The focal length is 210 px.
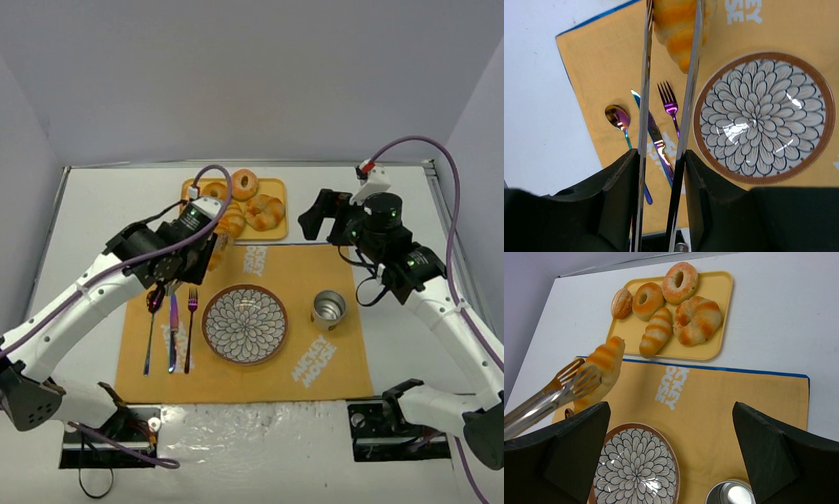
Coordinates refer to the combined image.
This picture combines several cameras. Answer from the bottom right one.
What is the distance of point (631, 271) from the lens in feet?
1.988

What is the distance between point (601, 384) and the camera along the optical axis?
13.77 inches

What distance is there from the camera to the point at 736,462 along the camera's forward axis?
0.354 metres

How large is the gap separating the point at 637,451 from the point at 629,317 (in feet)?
1.118

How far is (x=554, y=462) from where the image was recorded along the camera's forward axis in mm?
80

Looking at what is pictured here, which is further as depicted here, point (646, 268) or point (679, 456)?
point (646, 268)

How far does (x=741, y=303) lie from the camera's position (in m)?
0.438

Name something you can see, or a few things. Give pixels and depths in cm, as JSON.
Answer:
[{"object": "yellow tray", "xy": [713, 349], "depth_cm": 43.2}, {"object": "smaller croissant", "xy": [656, 330], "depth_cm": 45.5}, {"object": "knotted roll", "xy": [696, 317], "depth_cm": 41.8}, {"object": "bread", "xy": [606, 365], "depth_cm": 34.8}]

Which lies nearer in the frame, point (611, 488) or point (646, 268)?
point (611, 488)

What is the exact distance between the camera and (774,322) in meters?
0.399

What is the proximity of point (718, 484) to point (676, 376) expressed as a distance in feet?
0.748

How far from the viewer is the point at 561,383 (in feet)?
1.057

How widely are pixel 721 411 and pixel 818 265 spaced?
0.343 metres

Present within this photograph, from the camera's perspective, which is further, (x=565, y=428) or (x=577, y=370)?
(x=577, y=370)

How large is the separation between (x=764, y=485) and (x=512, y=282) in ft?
2.898

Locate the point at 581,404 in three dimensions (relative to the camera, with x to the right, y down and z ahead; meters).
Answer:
(-0.147, 0.046, 0.342)

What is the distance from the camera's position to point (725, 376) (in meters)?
0.405

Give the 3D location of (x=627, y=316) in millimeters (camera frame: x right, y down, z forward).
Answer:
(-113, -162, 555)
